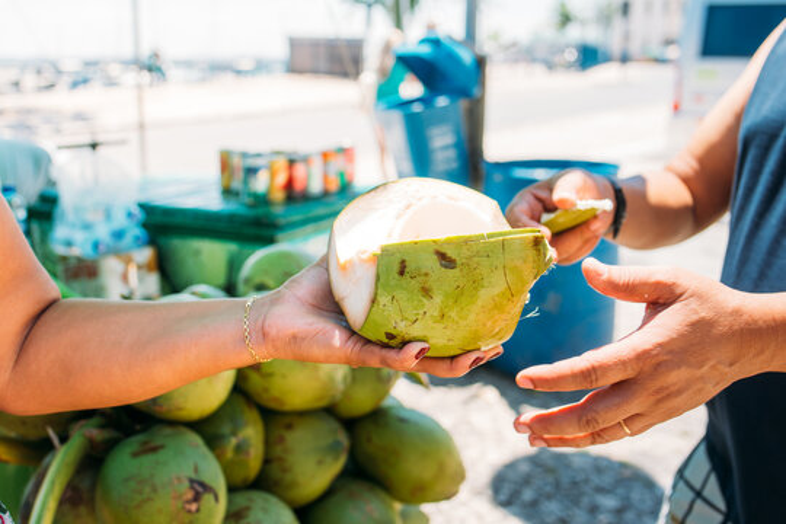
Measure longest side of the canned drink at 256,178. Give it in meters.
about 0.12 m

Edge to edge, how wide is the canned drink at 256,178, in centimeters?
about 6 cm

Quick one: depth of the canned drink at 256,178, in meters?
about 2.51 m

